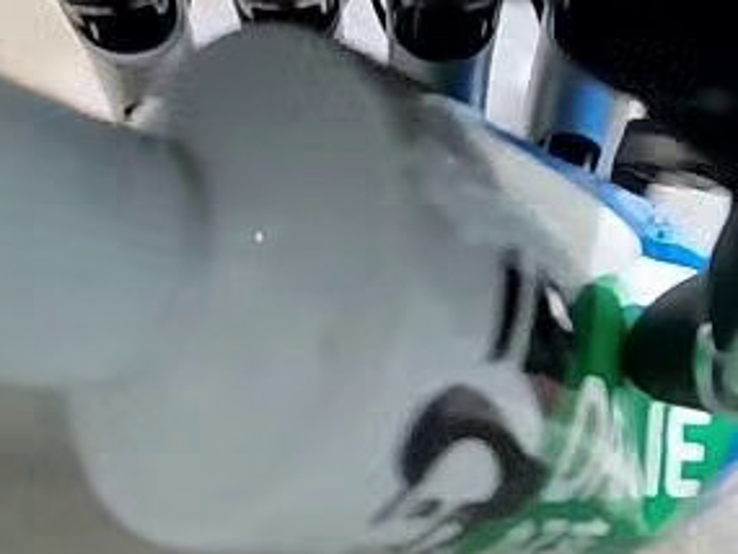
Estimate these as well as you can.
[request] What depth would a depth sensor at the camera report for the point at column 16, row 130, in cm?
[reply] The camera's distance to the point at column 16, row 130 comes out to 7.3 cm.
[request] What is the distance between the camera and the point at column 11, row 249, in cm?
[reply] The camera is separated from the point at column 11, row 249 by 7.3 cm.
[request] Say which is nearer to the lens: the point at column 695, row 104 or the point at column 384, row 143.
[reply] Out of the point at column 695, row 104 and the point at column 384, row 143, closest to the camera is the point at column 695, row 104.
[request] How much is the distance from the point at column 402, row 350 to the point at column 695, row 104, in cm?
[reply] Between the point at column 402, row 350 and the point at column 695, row 104, the distance is 3.8 cm.
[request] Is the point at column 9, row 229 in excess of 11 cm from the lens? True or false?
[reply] False.
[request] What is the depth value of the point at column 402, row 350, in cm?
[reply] Along the camera's viewing axis, the point at column 402, row 350 is 8.7 cm out.
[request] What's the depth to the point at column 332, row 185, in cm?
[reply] The point at column 332, row 185 lies at roughly 9.1 cm from the camera.
